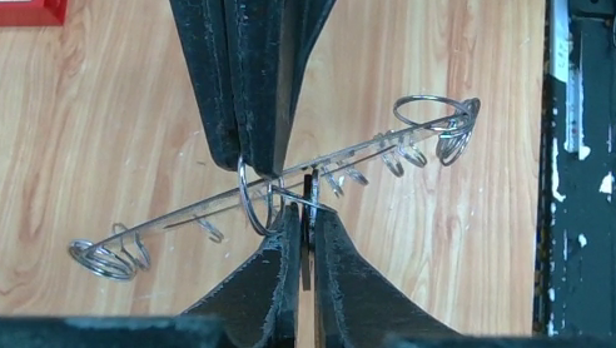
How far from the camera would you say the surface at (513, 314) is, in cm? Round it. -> About 36 cm.
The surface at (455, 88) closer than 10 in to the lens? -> No.
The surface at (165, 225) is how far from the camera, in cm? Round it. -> About 39 cm.
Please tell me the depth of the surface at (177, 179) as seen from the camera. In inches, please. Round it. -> About 16 in.
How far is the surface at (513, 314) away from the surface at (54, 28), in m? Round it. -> About 0.41 m.
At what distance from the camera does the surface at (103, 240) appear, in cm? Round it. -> About 39 cm.
